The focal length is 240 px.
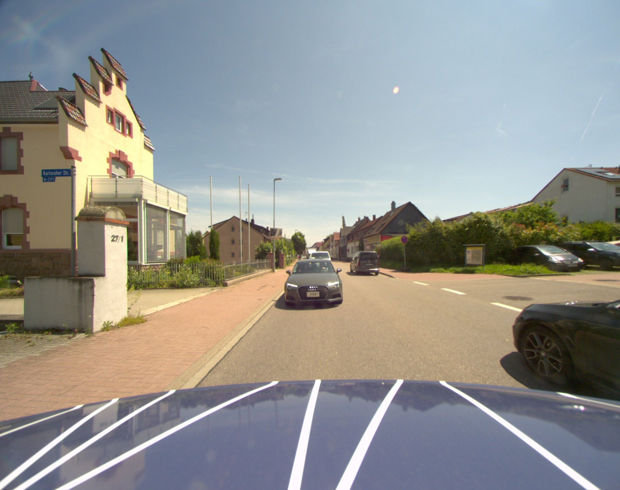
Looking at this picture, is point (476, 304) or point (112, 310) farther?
point (476, 304)

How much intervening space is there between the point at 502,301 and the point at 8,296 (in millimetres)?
19259

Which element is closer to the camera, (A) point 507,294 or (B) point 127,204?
(A) point 507,294

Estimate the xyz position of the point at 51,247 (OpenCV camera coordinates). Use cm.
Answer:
(-1251, 14, 1226)

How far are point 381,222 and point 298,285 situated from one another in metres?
39.1

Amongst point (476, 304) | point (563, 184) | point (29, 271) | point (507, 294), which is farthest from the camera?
point (563, 184)

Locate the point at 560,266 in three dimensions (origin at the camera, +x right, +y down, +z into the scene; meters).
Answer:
(14.23, 1.22, 13.18)

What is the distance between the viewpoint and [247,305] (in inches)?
320

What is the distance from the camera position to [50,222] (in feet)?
40.3

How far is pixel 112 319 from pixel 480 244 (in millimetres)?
20367

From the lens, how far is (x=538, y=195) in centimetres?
4058

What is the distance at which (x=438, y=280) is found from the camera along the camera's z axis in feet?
45.6

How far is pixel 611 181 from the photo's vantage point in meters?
30.4

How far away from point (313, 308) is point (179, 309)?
402 centimetres

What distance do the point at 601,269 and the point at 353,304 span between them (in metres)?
16.2

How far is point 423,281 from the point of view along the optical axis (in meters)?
13.8

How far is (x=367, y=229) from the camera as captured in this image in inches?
2013

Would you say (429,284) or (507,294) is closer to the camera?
(507,294)

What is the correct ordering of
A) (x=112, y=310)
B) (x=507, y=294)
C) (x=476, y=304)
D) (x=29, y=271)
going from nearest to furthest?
(x=112, y=310) → (x=476, y=304) → (x=507, y=294) → (x=29, y=271)

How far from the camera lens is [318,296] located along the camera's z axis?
697 cm

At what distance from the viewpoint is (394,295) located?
9.25m

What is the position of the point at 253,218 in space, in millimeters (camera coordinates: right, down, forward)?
(-13202, -6156, 58692)

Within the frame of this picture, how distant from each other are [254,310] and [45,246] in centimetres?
1233
